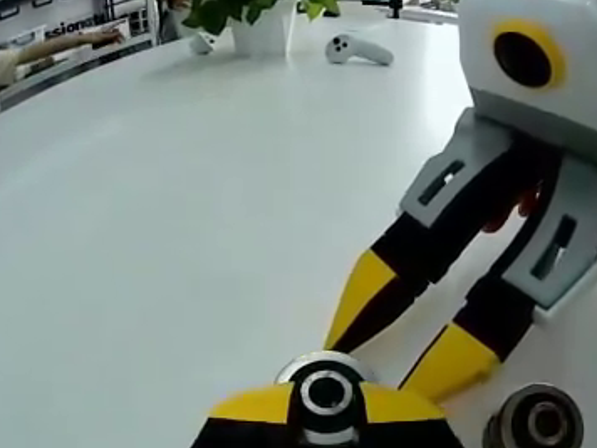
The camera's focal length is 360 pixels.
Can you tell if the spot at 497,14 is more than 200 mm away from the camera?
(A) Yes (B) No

B

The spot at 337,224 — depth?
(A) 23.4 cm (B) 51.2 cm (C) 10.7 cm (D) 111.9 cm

A

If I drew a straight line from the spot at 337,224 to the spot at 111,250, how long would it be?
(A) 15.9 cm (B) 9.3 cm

A

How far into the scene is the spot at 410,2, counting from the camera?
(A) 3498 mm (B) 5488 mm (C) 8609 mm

A

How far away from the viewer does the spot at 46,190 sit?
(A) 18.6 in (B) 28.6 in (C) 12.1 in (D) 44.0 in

C

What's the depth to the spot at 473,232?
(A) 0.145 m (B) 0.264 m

A

